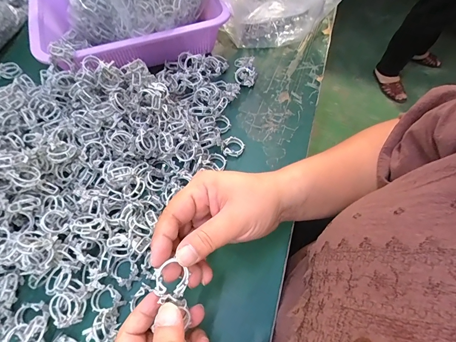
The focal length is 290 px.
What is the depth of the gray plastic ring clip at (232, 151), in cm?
37.2
